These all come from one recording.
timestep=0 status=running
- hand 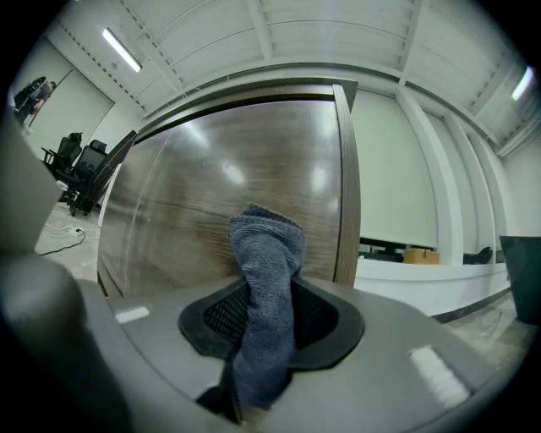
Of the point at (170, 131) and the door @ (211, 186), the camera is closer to the door @ (211, 186).
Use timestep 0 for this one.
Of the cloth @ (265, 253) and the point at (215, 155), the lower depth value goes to the cloth @ (265, 253).
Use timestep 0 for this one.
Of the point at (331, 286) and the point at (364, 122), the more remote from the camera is the point at (364, 122).
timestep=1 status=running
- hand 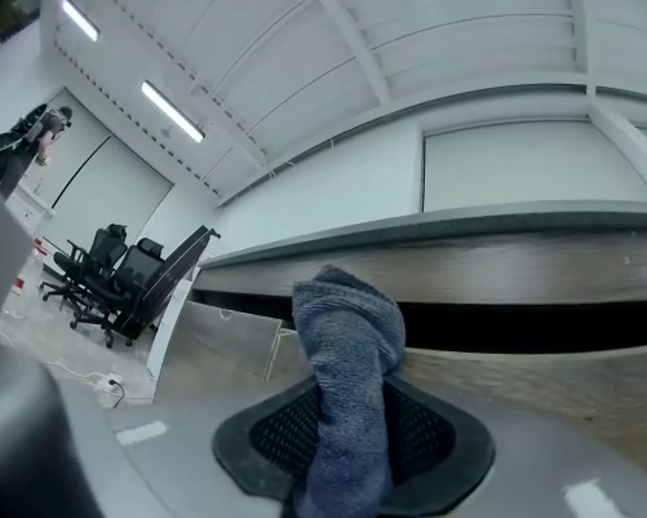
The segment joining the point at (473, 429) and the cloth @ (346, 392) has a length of 0.055 meters.
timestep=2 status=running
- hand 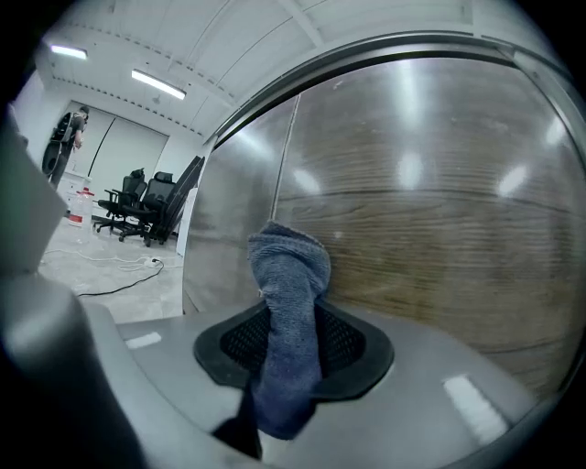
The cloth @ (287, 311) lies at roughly 0.081 meters from the camera.
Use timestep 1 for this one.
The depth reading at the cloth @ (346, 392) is 0.076 meters.
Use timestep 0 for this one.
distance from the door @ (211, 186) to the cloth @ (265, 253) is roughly 0.112 meters
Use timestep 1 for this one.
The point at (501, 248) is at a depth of 0.089 meters.
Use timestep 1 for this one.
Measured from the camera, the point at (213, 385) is 0.198 meters away.
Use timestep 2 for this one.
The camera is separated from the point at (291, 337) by 0.077 meters.
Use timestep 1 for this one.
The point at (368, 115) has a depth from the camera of 1.593 meters.
